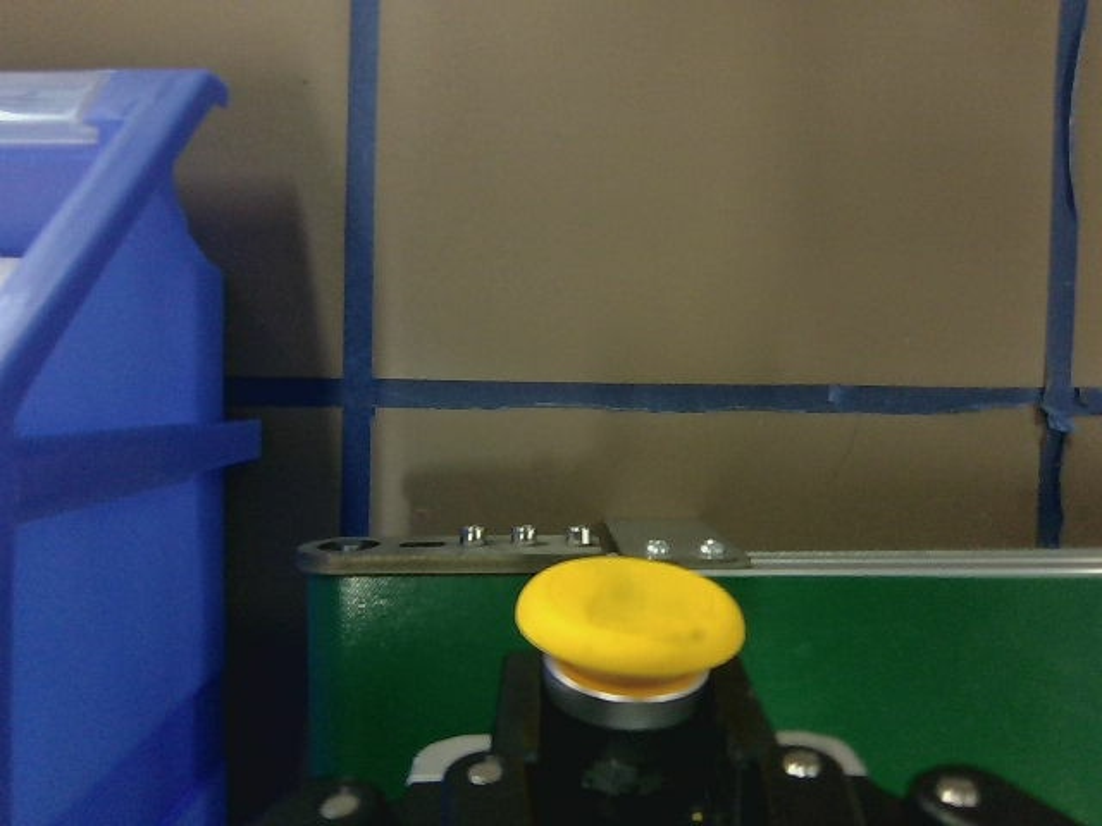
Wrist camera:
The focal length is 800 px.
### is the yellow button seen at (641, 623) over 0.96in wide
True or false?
True

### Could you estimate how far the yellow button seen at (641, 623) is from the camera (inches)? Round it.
It's roughly 6in from the lens.

